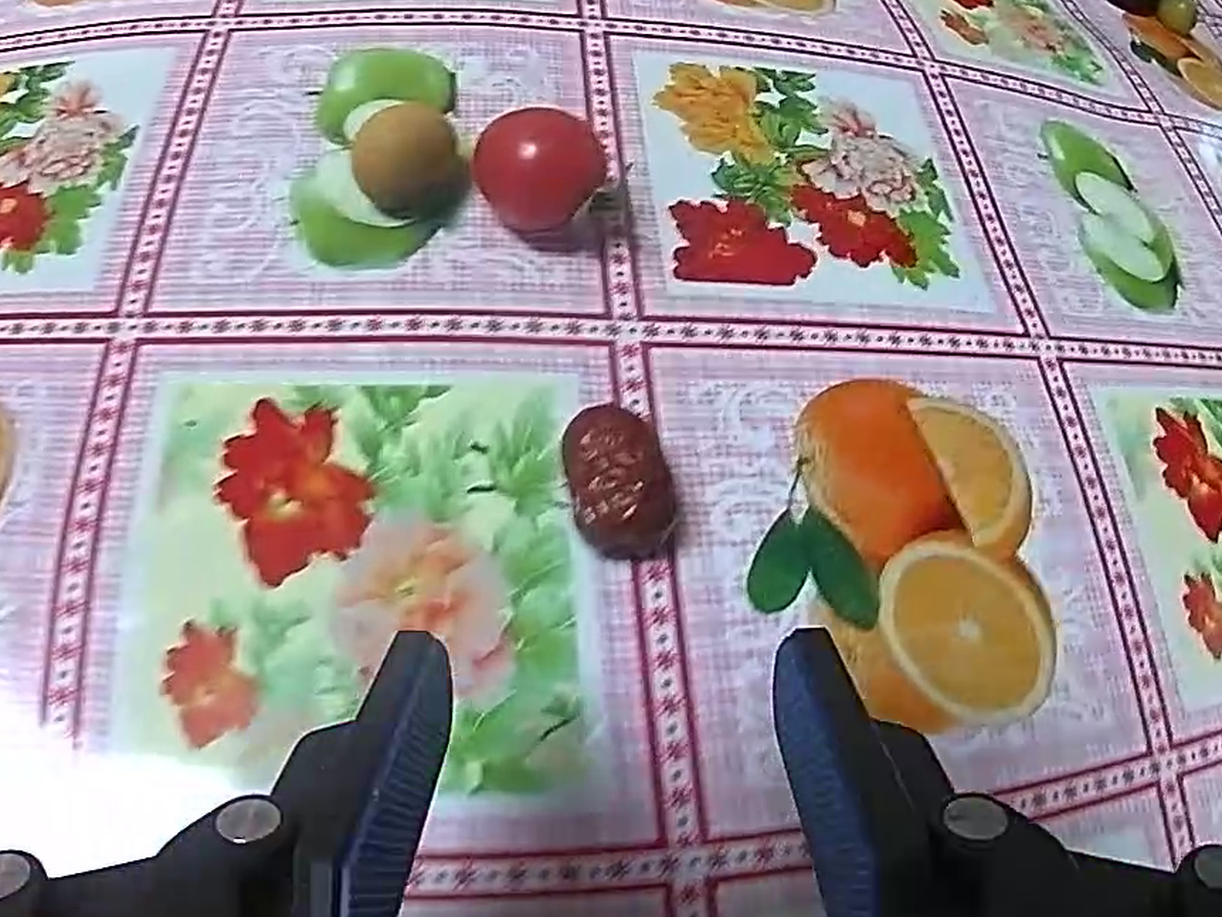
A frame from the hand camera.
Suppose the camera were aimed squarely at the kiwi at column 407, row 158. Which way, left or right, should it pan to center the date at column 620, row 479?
right
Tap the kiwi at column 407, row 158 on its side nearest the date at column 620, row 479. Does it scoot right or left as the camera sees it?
left
